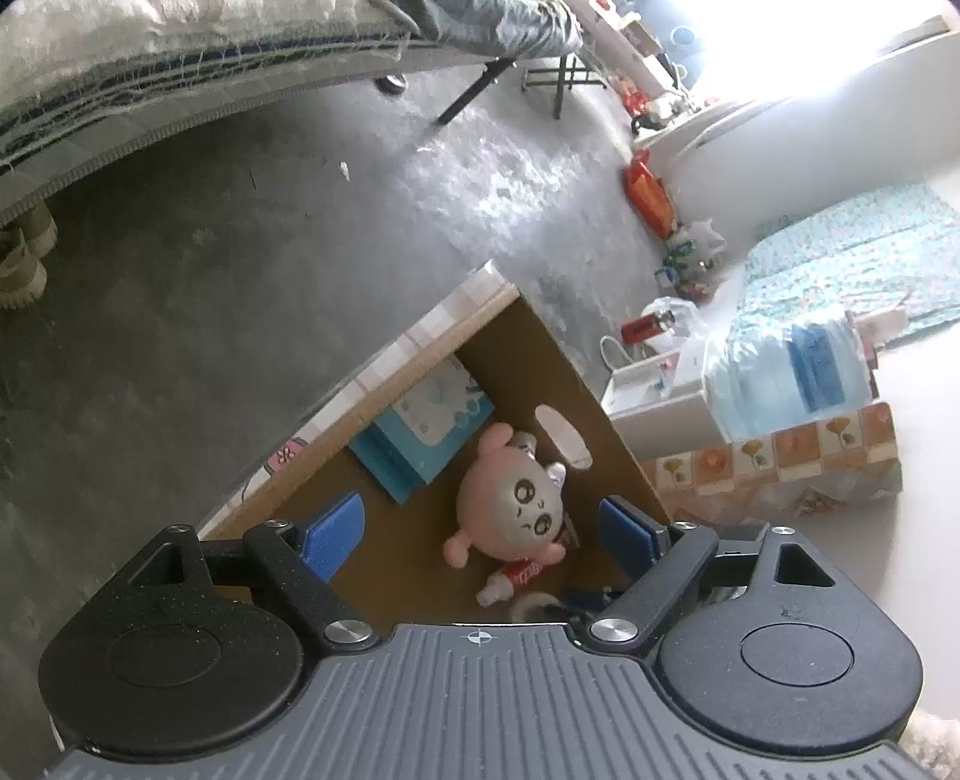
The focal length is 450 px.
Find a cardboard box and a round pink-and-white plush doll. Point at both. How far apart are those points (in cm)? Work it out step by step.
Cardboard box: pixel (395, 578), depth: about 32.0 cm
Round pink-and-white plush doll: pixel (508, 499), depth: about 32.9 cm
Gap across the image: about 10.6 cm
Depth gap = 32.9 - 32.0 = 0.9 cm
Distance = sqrt(gap across the image^2 + depth gap^2) = sqrt(10.6^2 + 0.9^2) = 10.6 cm
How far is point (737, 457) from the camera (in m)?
0.79
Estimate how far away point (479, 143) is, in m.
1.26
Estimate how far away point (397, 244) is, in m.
0.94
